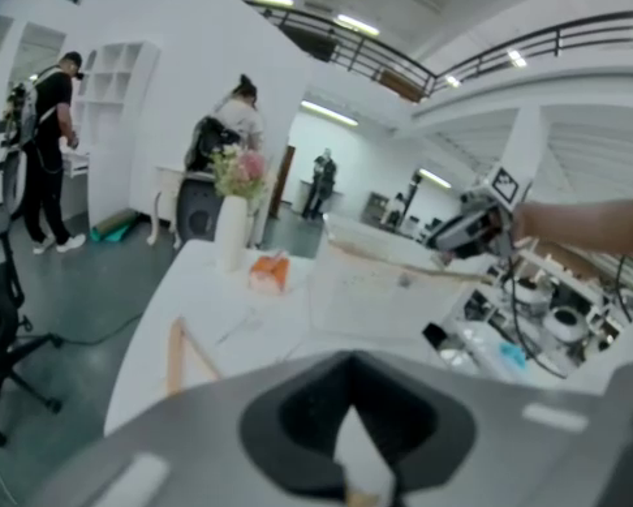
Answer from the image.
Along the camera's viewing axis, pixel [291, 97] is 65.6 in out.
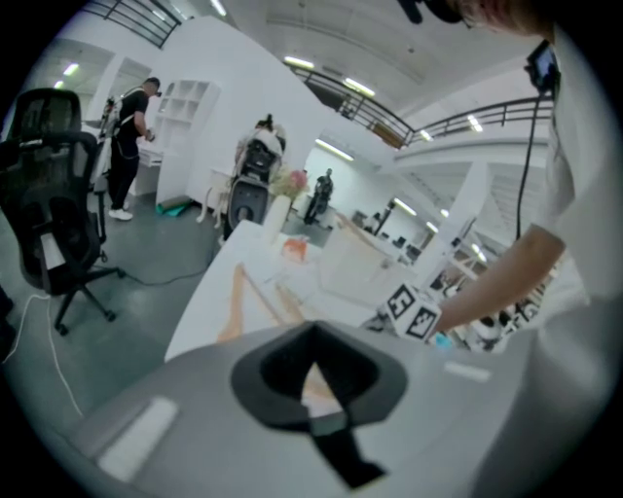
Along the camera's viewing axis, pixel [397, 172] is 122.6 in out.
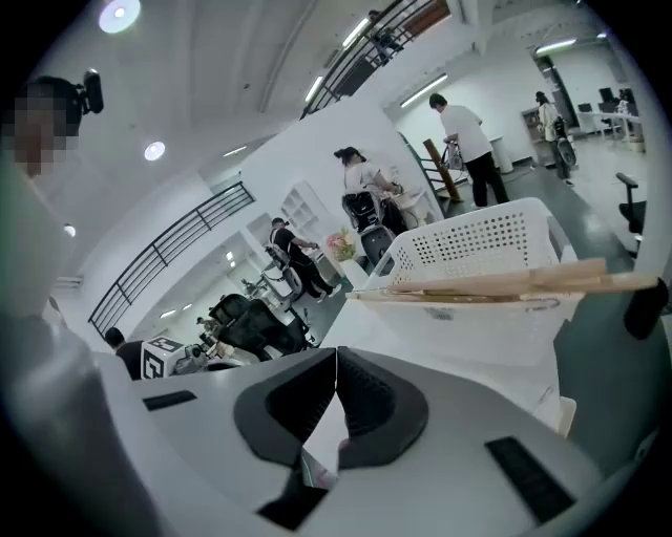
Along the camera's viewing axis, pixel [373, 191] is 51.3 in out.
